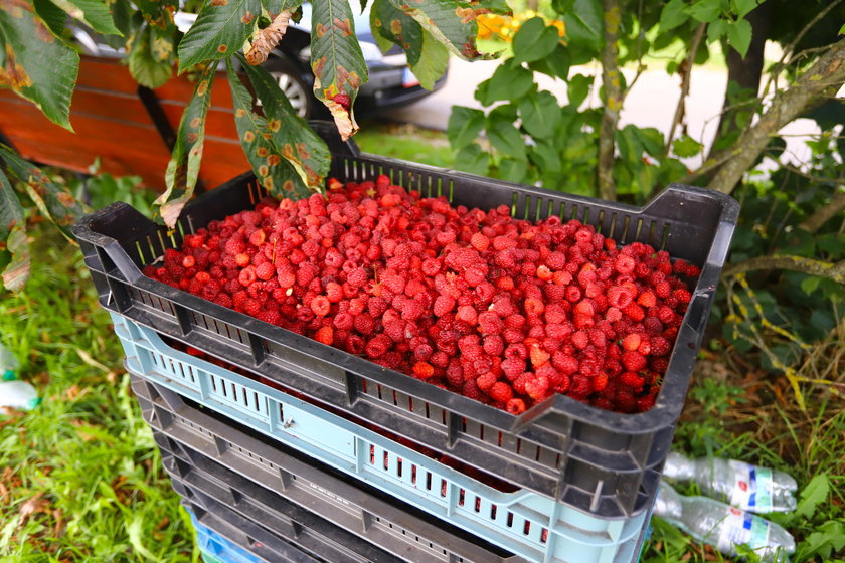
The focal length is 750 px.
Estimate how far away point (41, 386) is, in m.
1.243
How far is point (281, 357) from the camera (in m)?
0.650
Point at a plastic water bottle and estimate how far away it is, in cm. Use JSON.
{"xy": [735, 483], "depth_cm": 100.7}
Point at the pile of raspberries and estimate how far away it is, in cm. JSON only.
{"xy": [450, 293], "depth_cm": 70.5}
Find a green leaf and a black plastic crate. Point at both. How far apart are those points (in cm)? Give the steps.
Green leaf: at (186, 151), depth ≈ 77.0 cm
Black plastic crate: at (411, 405), depth ≈ 59.7 cm
Offset in the image plane ≈ 33.0 cm
Depth offset = 77.0 − 59.7 = 17.3 cm
Total distance = √(offset in the image plane² + depth offset²) = √(33.0² + 17.3²) = 37.3 cm
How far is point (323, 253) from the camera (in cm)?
77.9
